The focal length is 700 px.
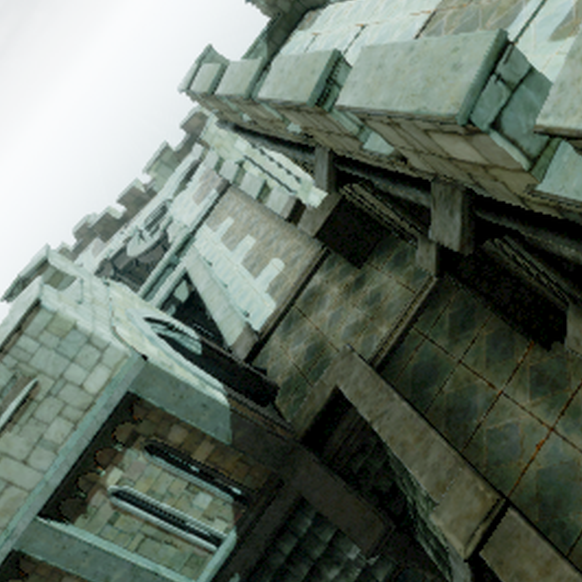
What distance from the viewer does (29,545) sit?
43.1ft

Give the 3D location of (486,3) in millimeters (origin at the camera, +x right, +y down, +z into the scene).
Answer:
(2395, -3521, 7927)

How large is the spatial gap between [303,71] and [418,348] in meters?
7.57

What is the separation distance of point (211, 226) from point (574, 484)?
76.8 ft

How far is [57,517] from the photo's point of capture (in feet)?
43.8

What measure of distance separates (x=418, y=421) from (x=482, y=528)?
2.53 m

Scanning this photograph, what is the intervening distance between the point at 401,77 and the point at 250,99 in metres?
5.04

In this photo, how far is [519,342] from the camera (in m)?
11.6

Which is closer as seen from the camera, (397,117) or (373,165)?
(397,117)

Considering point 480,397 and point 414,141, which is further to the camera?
point 480,397

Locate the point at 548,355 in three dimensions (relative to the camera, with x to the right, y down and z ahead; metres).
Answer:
(4.04, 0.93, 10.93)

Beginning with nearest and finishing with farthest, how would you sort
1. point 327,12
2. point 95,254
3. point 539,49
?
point 539,49, point 327,12, point 95,254

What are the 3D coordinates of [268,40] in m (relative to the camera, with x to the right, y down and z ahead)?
(-0.52, -6.03, 16.00)

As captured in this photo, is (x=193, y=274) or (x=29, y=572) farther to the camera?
(x=193, y=274)

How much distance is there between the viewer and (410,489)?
13130mm

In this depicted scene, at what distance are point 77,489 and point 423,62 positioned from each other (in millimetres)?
10861

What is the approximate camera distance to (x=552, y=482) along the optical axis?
9776 millimetres

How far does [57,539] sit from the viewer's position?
1325 centimetres

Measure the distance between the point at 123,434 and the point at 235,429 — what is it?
1.98m

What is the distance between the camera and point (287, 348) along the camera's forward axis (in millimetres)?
18138

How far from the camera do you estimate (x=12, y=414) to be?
40.6ft

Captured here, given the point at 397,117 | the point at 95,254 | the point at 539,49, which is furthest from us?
the point at 95,254

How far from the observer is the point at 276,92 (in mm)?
8094
